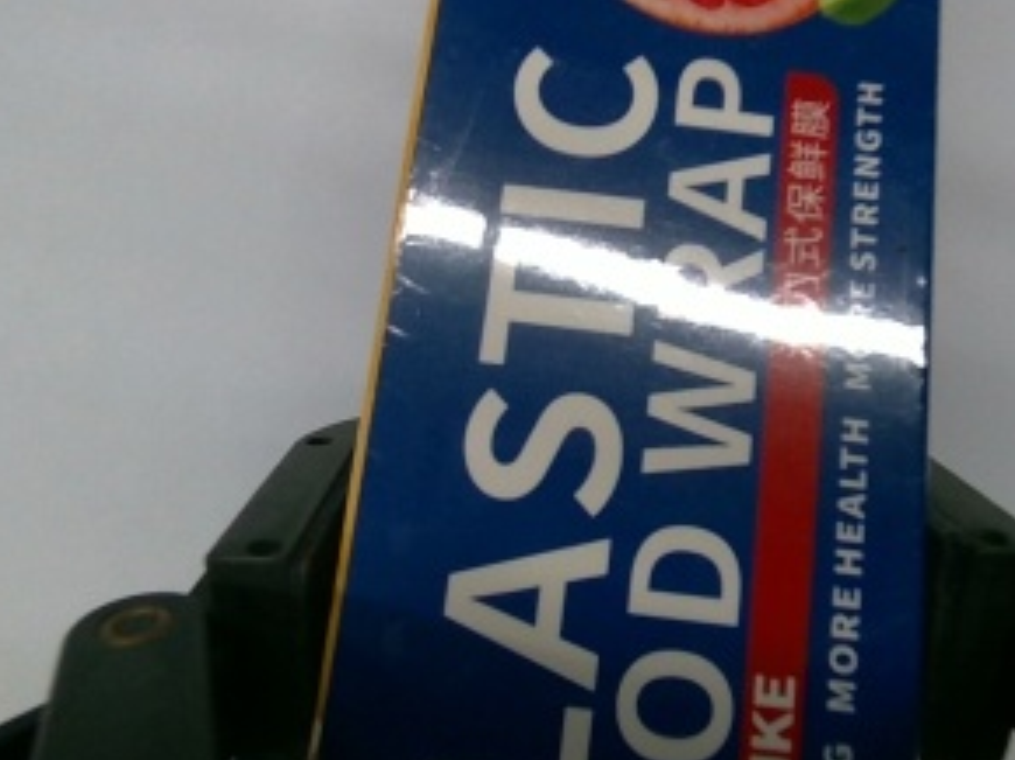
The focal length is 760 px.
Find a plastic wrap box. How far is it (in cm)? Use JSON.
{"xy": [642, 432], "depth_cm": 6.0}
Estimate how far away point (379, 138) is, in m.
0.135
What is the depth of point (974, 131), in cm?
13.5
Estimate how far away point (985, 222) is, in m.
0.132
